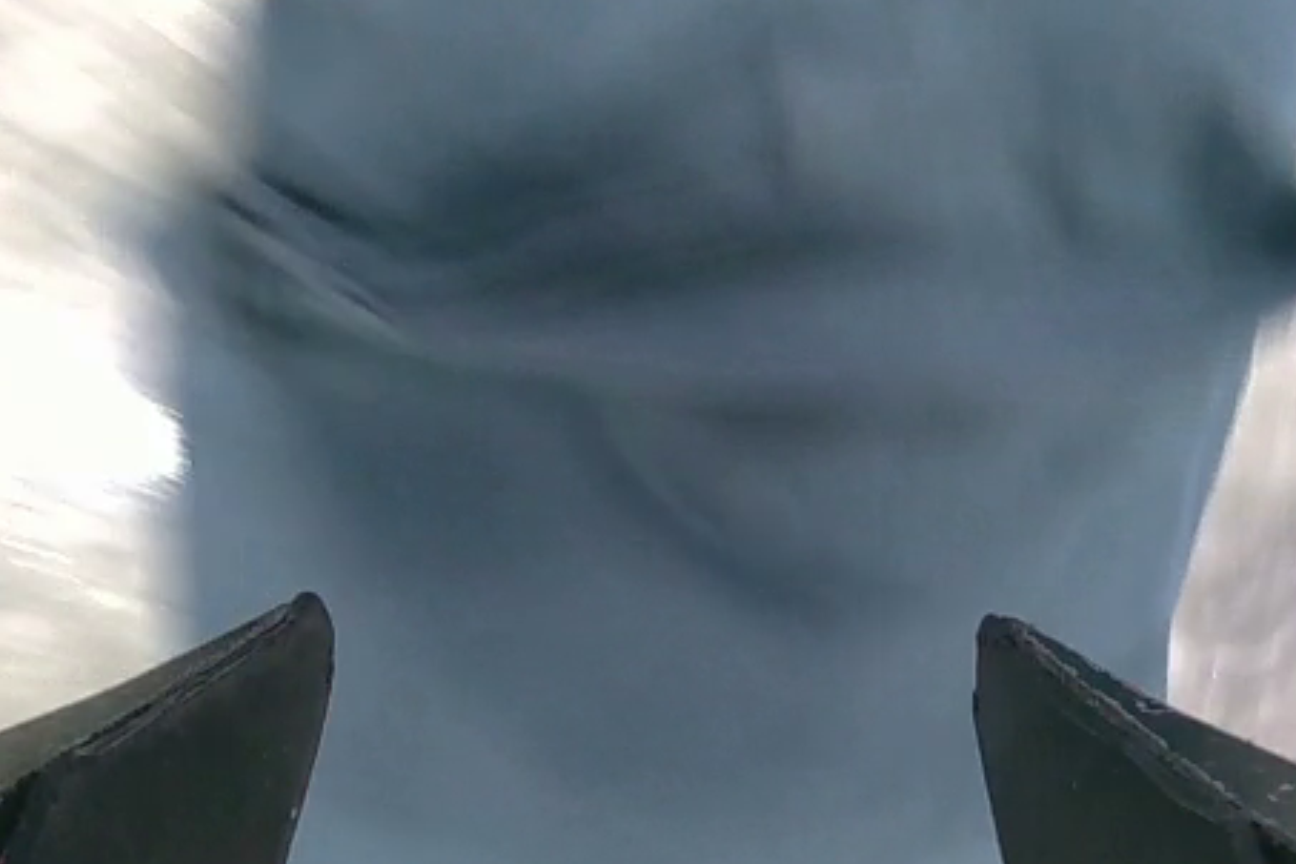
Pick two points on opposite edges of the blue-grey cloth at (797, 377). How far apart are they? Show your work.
Physical span ≈ 24.6 cm
Opposite edges: (181, 377), (1243, 377)
Span in the image = 1243 - 181 = 1062 px
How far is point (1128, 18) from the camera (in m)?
0.24
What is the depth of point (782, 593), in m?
0.27
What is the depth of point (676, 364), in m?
0.24
